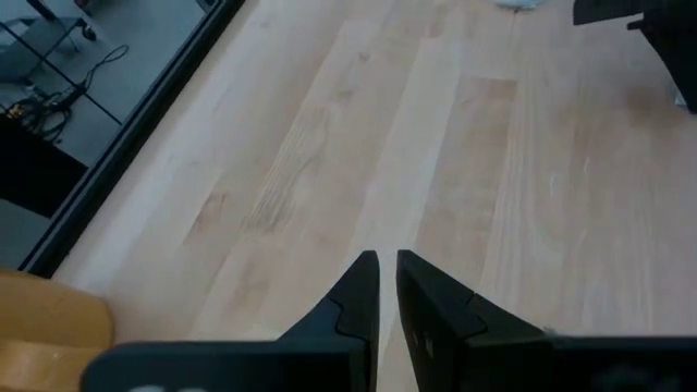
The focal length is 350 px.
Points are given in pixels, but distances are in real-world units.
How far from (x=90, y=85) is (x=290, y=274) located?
8.097 feet

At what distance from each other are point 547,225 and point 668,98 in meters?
0.138

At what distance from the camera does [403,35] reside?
0.353 m

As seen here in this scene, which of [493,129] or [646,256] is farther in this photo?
[493,129]

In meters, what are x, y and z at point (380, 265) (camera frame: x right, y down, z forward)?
(0.020, 0.045, 0.243)

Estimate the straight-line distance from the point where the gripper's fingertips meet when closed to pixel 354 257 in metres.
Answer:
0.143

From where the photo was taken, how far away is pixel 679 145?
235 mm

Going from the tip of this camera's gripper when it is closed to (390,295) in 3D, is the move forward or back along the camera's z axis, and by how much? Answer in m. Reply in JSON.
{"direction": "forward", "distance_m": 0.123}

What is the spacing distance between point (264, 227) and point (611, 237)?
240mm

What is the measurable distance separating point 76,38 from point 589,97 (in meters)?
3.168

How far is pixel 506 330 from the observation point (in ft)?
0.195

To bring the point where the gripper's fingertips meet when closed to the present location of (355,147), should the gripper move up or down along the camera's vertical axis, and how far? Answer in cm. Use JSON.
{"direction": "up", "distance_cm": 6.3}

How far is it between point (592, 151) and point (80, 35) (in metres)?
3.200

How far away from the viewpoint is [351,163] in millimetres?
291

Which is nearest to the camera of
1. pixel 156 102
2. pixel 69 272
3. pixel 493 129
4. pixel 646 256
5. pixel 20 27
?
pixel 646 256

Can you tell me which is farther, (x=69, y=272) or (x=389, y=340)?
(x=69, y=272)

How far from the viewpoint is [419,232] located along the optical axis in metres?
0.249

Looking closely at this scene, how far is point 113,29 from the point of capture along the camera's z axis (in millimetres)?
2359

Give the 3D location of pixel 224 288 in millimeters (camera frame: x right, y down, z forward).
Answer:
(-94, 66, 262)

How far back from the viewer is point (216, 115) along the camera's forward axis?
0.359 m

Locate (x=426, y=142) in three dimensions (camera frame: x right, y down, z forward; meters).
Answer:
(0.060, -0.046, 0.284)

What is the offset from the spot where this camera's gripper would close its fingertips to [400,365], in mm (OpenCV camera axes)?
(19, 80, 101)

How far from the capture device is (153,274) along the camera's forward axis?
0.925 feet

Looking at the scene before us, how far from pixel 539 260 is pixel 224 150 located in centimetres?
27.6

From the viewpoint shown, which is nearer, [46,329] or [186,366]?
[186,366]

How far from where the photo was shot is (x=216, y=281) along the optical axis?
0.876 ft

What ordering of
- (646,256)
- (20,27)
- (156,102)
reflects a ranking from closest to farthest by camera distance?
1. (646,256)
2. (156,102)
3. (20,27)
